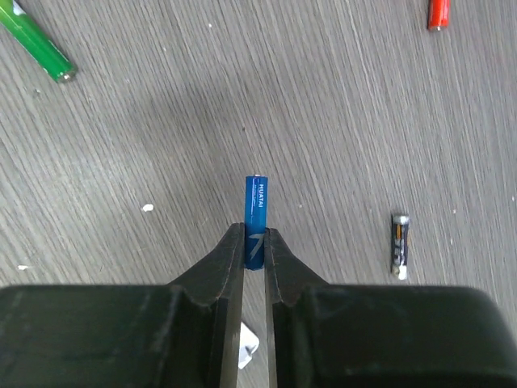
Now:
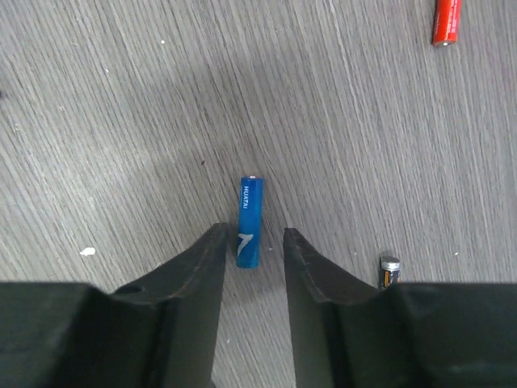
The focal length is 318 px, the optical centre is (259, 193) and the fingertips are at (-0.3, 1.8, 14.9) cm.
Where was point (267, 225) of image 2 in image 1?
[297, 185]
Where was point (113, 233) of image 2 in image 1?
[168, 191]
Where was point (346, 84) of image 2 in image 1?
[359, 62]
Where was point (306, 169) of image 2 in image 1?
[328, 135]
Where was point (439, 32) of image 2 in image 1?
[433, 19]
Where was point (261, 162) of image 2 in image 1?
[291, 129]
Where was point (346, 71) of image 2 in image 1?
[359, 52]
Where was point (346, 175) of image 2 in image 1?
[361, 141]
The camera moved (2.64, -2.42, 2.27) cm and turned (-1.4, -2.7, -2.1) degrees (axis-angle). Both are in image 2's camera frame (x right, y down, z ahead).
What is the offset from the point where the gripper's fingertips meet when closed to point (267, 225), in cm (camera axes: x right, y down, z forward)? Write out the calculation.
Same point in image 1: (297, 185)
Lens distortion: small
Without the rotation = (297, 185) rotated by (1.4, 2.7, 2.1) degrees = (313, 179)
Shift in x = 313 − 267 = 46 px
Pixels from centre = 313 − 259 = 54 px
Depth = (focal length × move right − pixels from centre × move ahead) / shift = (318 × 2.64 − 54 × 2.27) / 46 = (839.52 − 122.58) / 46 = 716.94 / 46 = 15.6 cm
Right of the camera = (x − centre x) × depth / focal length = (267 − 259) × 15.6 / 318 = 0.4 cm
Down from the camera = (y − centre y) × depth / focal length = (225 − 193) × 15.6 / 318 = 1.6 cm
Offset = (right, down, depth) − fingertips = (0.4, 1.6, 15.6) − (-0.3, 1.8, 14.9) = (0.7, -0.2, 0.7) cm
Would closing now pinch that exact spot? maybe
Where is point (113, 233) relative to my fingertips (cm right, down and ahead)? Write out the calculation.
Same point in image 1: (168, 191)
Lens distortion: small
Without the rotation = (168, 191) rotated by (1.4, 2.7, 2.1) degrees = (184, 180)
Shift in x = 184 − 113 = 71 px
Pixels from centre = 184 − 259 = -75 px
Depth = (focal length × move right − pixels from centre × move ahead) / shift = (318 × 2.64 − (-75) × 2.27) / 71 = (839.52 − (-170.25)) / 71 = 1009.77 / 71 = 14.2 cm
Right of the camera = (x − centre x) × depth / focal length = (113 − 259) × 14.2 / 318 = -6.5 cm
Down from the camera = (y − centre y) × depth / focal length = (233 − 193) × 14.2 / 318 = 1.8 cm
Offset = (right, down, depth) − fingertips = (-6.5, 1.8, 14.2) − (-0.3, 1.8, 14.9) = (-6.2, 0.0, -0.7) cm
Would closing now pinch that exact spot? no
